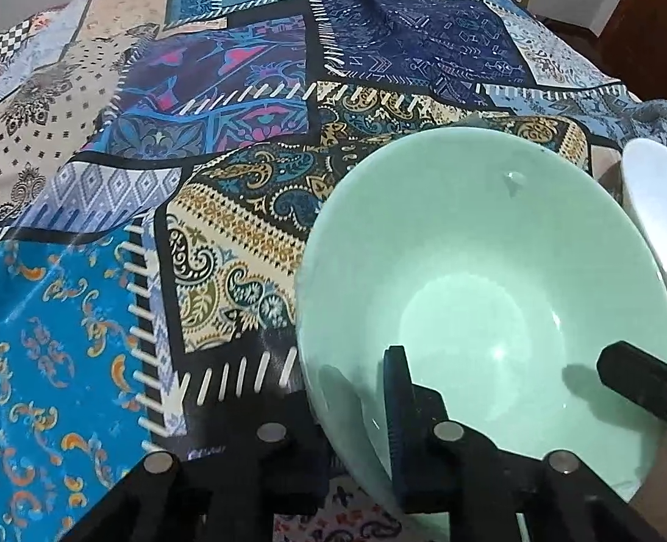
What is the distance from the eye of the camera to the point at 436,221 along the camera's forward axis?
14.5cm

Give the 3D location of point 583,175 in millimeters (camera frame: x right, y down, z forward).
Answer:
(104, -40, 129)

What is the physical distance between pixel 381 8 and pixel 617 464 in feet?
1.222

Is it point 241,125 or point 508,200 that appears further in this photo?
point 241,125

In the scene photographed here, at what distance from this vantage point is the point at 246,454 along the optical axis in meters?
0.073

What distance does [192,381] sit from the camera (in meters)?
0.140

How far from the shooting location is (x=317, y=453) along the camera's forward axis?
76mm

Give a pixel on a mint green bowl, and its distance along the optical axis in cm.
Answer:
[491,292], 15.1 cm

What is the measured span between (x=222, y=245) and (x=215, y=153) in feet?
0.230

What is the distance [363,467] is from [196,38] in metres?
0.403

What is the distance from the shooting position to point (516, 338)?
145 millimetres

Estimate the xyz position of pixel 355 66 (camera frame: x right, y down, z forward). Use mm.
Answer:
(13, -139, 228)

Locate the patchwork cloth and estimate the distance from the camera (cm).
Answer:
[239,128], 20.1 cm

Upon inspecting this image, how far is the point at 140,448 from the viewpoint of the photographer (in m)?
0.127

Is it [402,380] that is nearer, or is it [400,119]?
[402,380]

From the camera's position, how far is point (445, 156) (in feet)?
0.435

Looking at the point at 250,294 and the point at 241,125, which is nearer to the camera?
the point at 250,294

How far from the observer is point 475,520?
0.167 ft

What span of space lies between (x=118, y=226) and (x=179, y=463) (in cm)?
13.9
